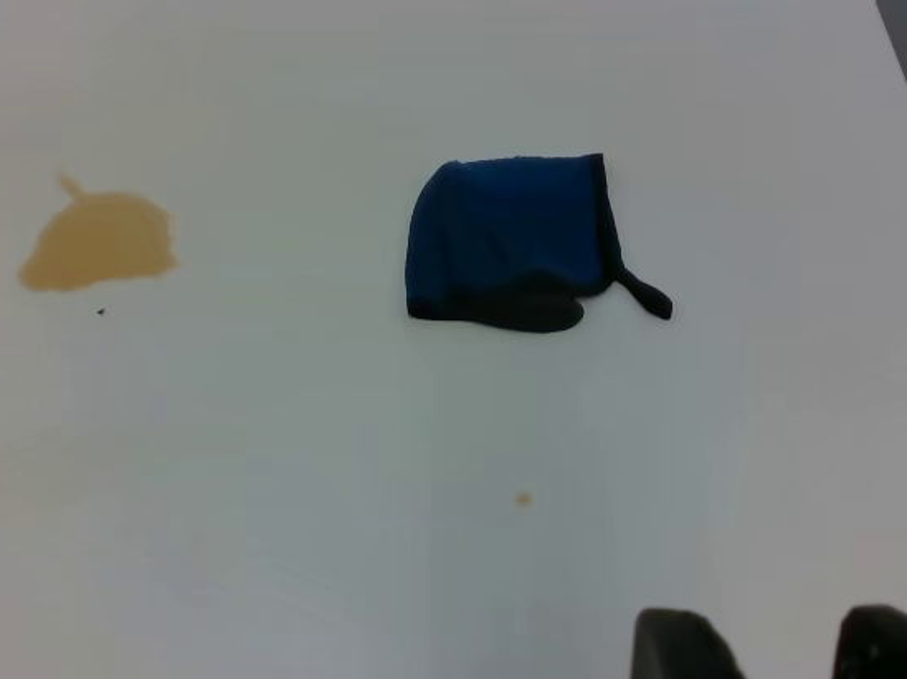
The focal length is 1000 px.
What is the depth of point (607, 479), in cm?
52.1
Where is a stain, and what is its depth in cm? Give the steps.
Pixel: (111, 235)
Edges: (43, 231), (174, 266)
Size in the image = sqrt((174 - 43)^2 + (266 - 231)^2) = 136 px
True size: about 8.7 cm
Depth = focal length * true size / size in the image = 1000 * 8.7 / 136 = 64.0 cm
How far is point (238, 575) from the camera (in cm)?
49.8
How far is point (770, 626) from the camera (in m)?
0.478
